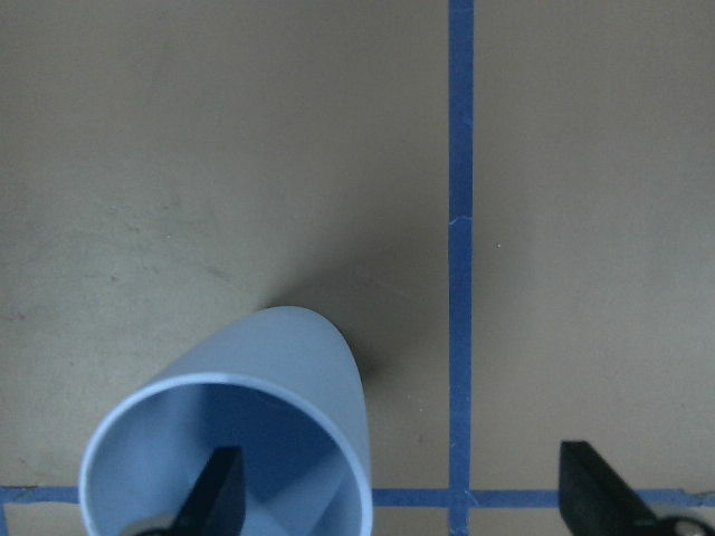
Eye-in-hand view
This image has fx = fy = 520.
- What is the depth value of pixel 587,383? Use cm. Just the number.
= 23.6
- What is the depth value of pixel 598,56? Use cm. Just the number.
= 20.7
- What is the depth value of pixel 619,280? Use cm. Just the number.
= 22.5
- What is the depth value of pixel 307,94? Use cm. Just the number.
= 21.5
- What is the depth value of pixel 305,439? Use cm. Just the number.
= 22.6
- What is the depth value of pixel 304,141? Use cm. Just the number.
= 21.9
